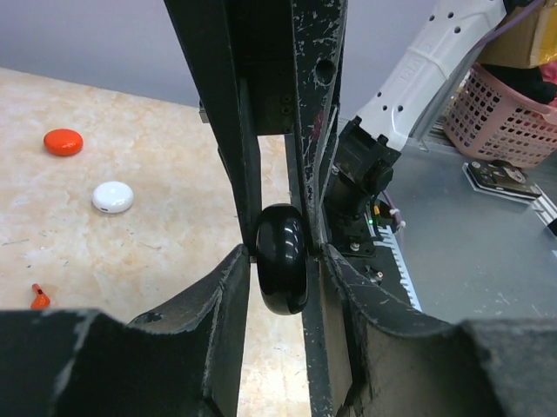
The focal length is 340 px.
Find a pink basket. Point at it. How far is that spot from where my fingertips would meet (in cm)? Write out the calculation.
Where the fingertips would meet: at (285, 252), depth ≈ 14.9 cm
Pink basket: at (492, 123), depth ≈ 74.3 cm
Forward = object depth − fingertip depth = 74.3 − 14.9 = 59.4 cm
Right of the fingertips ≈ 46.0 cm
Down from the fingertips ≈ -20.8 cm
Straight-line distance = √(forward² + right² + down²) = √(59.4² + 46.0² + (-20.8)²) = 78.0 cm
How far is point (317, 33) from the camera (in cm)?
12.5
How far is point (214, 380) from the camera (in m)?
0.072
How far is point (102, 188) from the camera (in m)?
0.438
